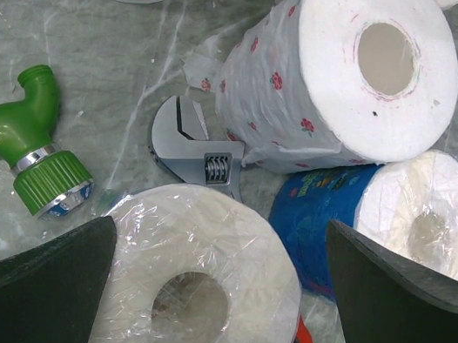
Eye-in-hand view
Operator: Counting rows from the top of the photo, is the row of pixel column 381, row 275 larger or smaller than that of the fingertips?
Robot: Larger
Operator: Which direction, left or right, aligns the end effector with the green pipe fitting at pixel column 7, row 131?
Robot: Left
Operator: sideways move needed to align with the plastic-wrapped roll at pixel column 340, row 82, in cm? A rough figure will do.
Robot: 6 cm right
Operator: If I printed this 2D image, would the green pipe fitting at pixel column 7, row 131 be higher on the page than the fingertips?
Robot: Yes
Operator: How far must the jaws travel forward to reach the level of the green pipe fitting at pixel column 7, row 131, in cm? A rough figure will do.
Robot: Approx. 7 cm
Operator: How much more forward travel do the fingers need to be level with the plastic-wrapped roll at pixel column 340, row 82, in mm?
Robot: Approx. 75 mm
